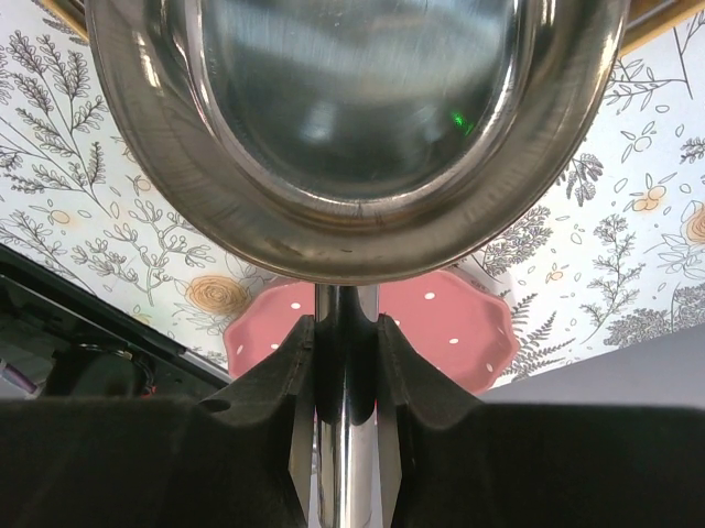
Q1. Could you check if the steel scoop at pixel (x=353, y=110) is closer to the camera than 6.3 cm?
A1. No.

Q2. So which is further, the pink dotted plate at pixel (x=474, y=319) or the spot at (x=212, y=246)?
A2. The pink dotted plate at pixel (x=474, y=319).

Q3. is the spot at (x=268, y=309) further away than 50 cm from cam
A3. No.

